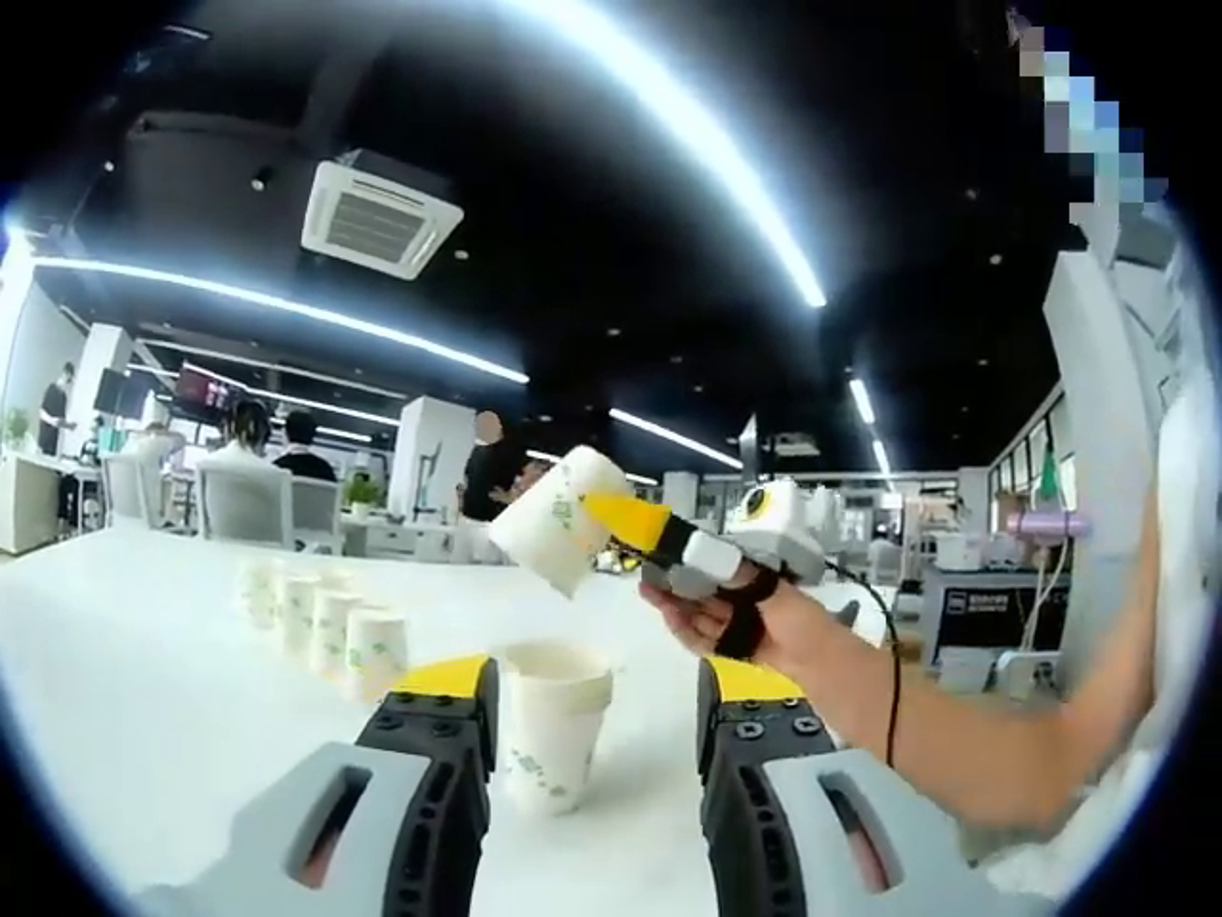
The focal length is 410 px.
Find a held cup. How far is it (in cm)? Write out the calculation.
Pixel: (554, 520)
Opposite edges: (528, 569), (599, 453)
Apparent span = sqrt((599 - 528)**2 + (569 - 453)**2) = 136 px
Real span ~ 8.3 cm
Depth = focal length * real span / apparent span = 410 * 8.3 / 136 = 25.0 cm
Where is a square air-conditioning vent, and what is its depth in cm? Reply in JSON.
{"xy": [379, 216], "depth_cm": 166.2}
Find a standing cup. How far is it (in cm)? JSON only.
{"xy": [552, 723], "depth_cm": 17.7}
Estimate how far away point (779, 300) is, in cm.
261.2
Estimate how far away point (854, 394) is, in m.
3.70
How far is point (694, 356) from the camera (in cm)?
362.2
